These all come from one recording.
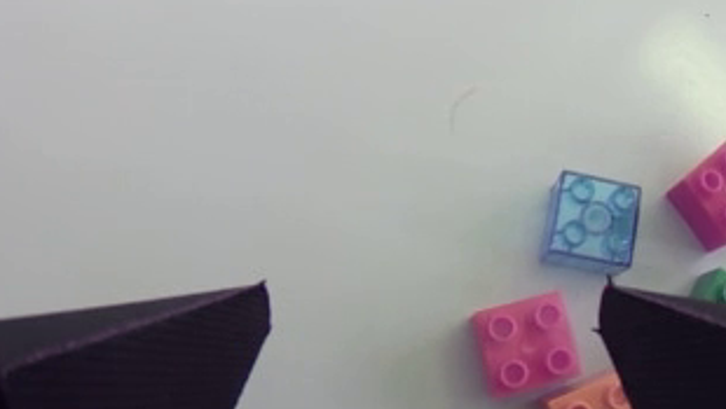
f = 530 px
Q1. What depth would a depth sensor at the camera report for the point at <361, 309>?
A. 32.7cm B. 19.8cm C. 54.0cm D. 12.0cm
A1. B. 19.8cm

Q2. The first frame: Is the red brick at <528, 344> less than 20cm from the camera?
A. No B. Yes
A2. B. Yes

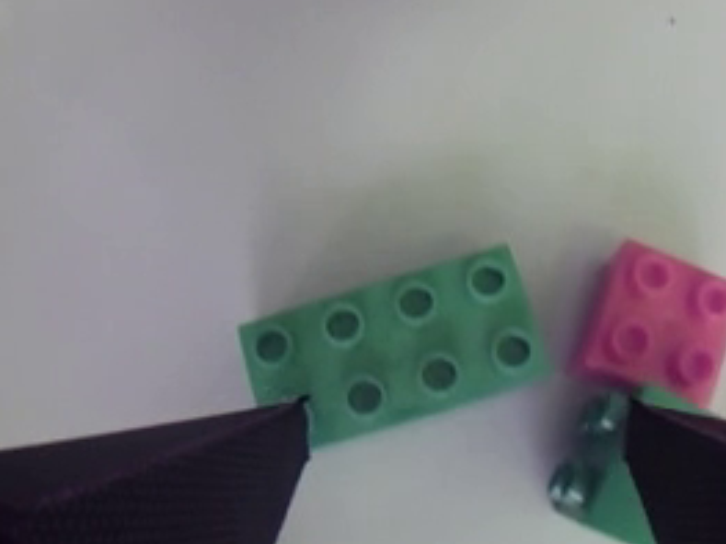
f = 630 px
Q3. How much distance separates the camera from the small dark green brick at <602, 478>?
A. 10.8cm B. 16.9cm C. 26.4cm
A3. A. 10.8cm

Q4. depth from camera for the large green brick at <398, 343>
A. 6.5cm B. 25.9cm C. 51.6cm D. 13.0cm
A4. D. 13.0cm

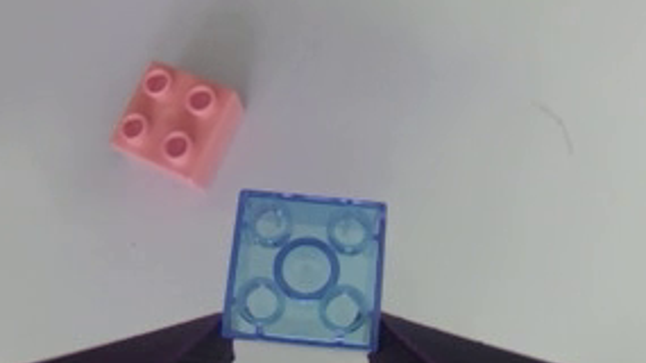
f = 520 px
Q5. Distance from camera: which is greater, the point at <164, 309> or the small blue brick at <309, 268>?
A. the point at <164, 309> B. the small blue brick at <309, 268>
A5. A. the point at <164, 309>

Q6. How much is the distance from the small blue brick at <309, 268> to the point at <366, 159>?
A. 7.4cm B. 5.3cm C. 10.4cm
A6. A. 7.4cm

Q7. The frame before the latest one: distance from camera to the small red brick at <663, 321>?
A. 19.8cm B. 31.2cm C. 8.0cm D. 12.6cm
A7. D. 12.6cm

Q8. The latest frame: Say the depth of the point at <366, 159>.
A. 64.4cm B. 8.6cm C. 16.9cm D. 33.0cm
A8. C. 16.9cm

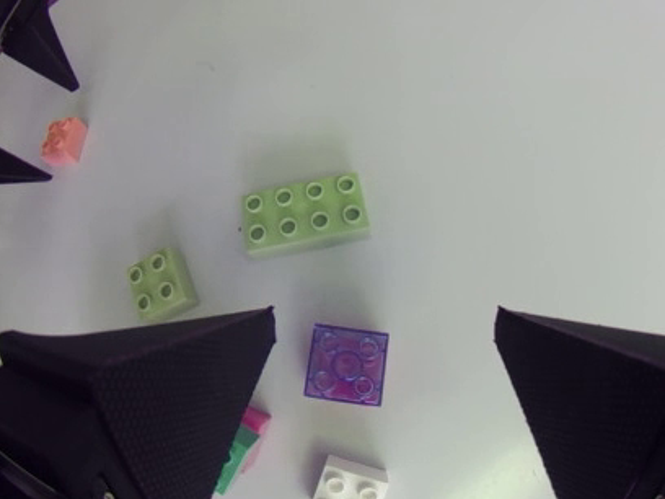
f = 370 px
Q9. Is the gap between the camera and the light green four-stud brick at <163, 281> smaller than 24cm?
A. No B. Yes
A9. B. Yes

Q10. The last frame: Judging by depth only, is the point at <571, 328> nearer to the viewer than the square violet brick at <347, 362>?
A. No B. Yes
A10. B. Yes

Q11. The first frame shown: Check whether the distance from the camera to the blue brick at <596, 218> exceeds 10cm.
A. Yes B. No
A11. A. Yes

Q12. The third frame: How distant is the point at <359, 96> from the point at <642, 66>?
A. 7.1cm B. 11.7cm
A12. B. 11.7cm

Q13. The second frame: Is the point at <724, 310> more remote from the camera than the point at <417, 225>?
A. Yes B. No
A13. B. No

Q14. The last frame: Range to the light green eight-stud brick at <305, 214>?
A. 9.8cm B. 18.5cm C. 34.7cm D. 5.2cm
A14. B. 18.5cm

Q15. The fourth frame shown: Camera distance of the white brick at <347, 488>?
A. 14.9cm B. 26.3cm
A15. A. 14.9cm

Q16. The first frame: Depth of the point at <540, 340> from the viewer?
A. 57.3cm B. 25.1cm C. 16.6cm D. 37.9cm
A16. C. 16.6cm

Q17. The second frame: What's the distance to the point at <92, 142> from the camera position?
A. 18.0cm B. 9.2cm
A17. A. 18.0cm

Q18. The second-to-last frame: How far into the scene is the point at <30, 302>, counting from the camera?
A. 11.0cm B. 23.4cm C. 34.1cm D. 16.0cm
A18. D. 16.0cm

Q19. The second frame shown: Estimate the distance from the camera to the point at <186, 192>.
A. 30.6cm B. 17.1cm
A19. B. 17.1cm

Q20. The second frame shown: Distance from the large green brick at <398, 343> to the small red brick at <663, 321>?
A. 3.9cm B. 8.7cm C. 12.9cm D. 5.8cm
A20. D. 5.8cm

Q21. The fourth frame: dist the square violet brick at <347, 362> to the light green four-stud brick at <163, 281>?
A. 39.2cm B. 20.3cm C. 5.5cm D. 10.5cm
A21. D. 10.5cm

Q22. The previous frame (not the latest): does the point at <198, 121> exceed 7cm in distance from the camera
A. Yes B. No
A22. A. Yes

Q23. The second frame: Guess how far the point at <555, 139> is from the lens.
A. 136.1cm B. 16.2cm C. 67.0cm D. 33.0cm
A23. B. 16.2cm

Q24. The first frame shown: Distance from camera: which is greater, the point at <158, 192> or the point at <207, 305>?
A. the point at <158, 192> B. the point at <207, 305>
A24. A. the point at <158, 192>

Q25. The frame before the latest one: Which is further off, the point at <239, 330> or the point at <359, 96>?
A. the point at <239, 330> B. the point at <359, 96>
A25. B. the point at <359, 96>

